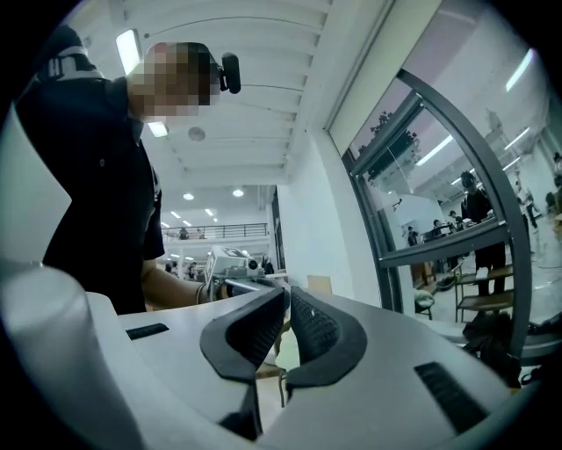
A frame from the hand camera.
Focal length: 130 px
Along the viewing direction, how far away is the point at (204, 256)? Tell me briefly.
About 5.53 meters from the camera.
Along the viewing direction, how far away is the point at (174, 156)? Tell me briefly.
About 1.59 meters from the camera.
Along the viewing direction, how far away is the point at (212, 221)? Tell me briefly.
About 5.92 meters from the camera.
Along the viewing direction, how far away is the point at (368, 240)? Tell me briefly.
About 0.96 meters from the camera.
